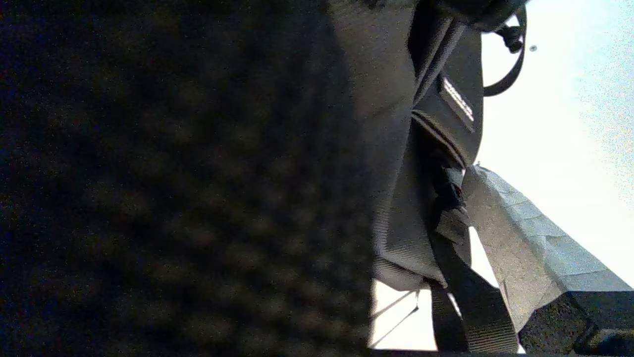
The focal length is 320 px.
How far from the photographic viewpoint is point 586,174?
44.4 centimetres

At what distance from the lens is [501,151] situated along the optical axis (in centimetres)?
50.9

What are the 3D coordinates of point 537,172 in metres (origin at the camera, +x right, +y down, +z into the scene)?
(0.327, -0.015, 0.478)

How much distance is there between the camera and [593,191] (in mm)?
437

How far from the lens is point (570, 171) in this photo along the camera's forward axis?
0.46 metres

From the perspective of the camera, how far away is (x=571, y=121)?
461 mm

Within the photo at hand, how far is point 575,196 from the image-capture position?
44.8cm

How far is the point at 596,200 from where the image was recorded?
0.43 metres

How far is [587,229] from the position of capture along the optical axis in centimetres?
43.4

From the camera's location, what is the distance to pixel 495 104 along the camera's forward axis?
1.712 ft
